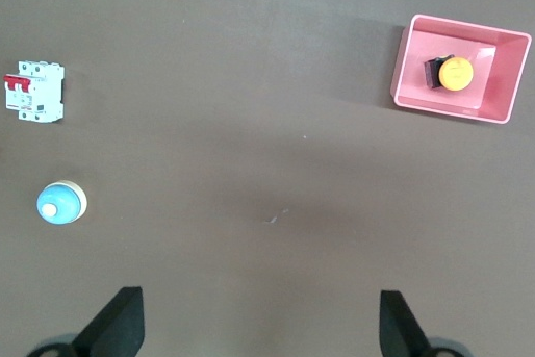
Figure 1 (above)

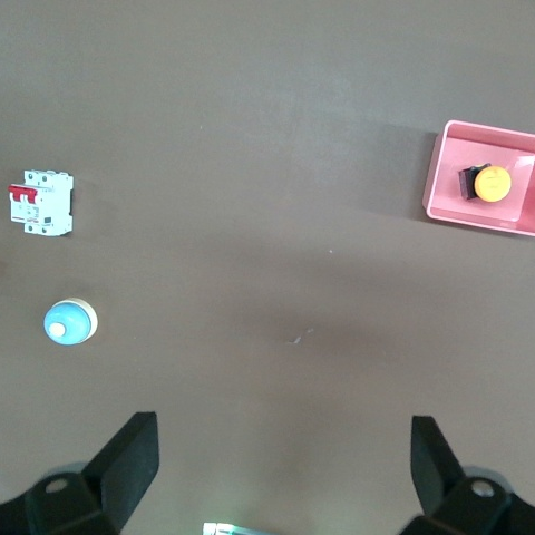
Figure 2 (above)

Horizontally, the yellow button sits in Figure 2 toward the right.
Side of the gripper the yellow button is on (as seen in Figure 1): right
